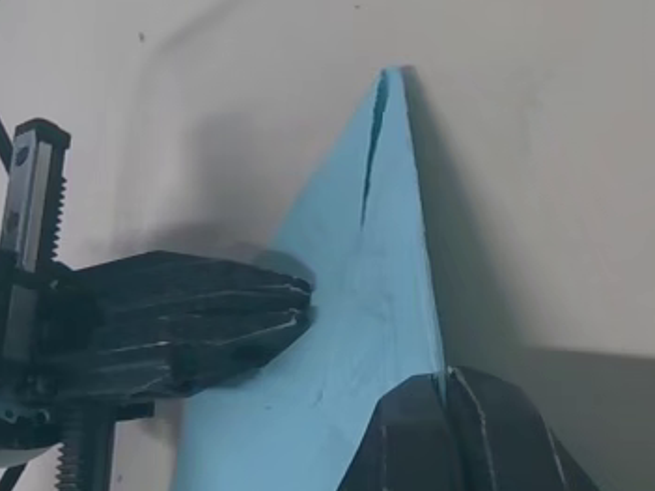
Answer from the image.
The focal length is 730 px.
Q1. Taking depth into account, what's the distance between the spot at pixel <265, 387> and the spot at pixel <86, 277>?
A1. Around 64 mm.

Q2. What's the distance to the spot at pixel <327, 301> from the camera position?
A2. Around 166 mm.

Q3. Give the depth of the spot at pixel <323, 327> relative to the camera.
A3. Around 165 mm.

Q4. Based on this photo, what's the distance between the spot at pixel <232, 180> and the spot at pixel <327, 301>?
A4. Around 81 mm.

Q5. Is the spot at pixel <265, 387> in excess of 470 mm from the lens? Write 1 for yes and 0 for no.
A5. 0

Q6. How far away from the viewer does the spot at pixel <232, 180> sit?
A6. Around 234 mm.

